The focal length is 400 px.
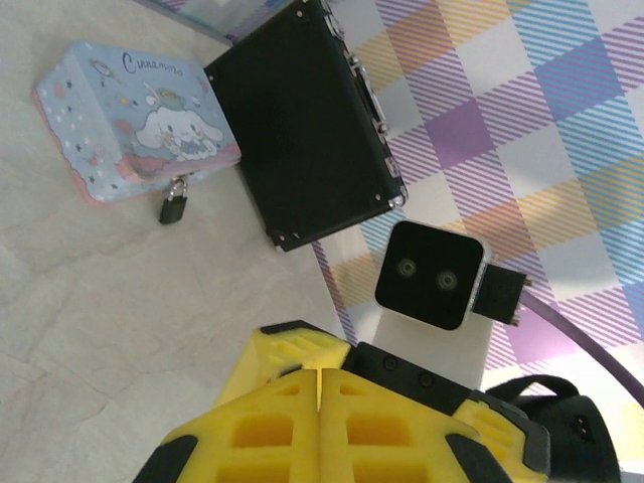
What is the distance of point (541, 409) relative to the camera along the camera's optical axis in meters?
0.210

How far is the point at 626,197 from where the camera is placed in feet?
1.826

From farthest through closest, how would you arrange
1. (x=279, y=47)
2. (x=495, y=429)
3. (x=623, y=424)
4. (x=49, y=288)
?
1. (x=623, y=424)
2. (x=279, y=47)
3. (x=49, y=288)
4. (x=495, y=429)

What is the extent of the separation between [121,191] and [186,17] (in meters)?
0.435

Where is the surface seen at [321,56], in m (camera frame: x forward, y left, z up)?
(0.496, -0.007, 0.235)

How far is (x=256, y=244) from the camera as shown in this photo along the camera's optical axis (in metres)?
0.581

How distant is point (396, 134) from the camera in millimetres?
690

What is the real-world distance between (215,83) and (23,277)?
378 millimetres

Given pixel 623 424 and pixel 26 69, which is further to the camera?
pixel 623 424

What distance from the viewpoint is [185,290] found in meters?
0.440

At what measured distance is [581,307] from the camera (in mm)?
603

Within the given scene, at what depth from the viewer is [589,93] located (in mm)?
559

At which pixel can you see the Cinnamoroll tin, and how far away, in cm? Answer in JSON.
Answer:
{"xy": [131, 121], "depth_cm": 35.5}

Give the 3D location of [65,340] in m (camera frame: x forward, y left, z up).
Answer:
(0.318, 0.203, -0.079)

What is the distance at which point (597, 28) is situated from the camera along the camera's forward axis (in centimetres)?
54.5

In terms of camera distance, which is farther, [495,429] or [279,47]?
[279,47]

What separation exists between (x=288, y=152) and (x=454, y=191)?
0.296 m

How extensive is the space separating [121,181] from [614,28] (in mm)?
655
